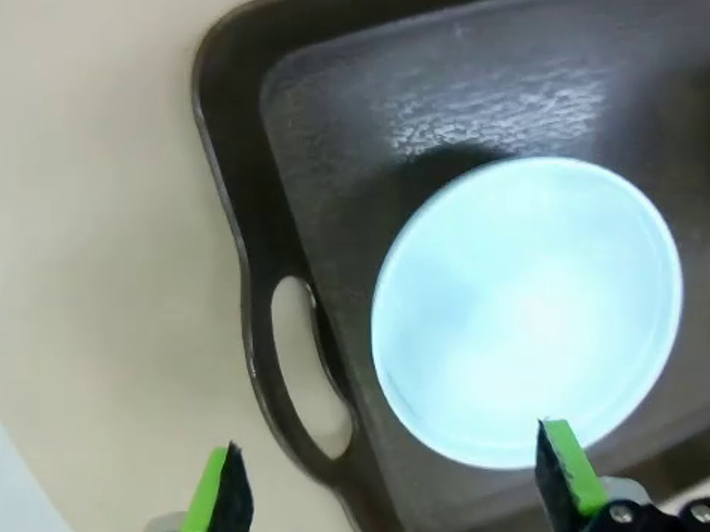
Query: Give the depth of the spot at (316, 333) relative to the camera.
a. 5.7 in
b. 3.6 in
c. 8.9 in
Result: c. 8.9 in
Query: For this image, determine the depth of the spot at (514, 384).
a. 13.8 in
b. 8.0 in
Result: b. 8.0 in
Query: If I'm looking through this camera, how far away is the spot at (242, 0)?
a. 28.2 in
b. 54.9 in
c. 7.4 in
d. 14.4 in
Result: c. 7.4 in
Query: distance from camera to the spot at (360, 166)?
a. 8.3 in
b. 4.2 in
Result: a. 8.3 in
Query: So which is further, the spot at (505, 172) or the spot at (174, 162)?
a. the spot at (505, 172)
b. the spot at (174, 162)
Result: b. the spot at (174, 162)
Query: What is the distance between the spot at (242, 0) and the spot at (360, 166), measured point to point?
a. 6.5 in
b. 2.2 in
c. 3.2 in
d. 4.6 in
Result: c. 3.2 in
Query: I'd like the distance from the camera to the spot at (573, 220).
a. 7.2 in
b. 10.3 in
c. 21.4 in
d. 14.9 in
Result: a. 7.2 in
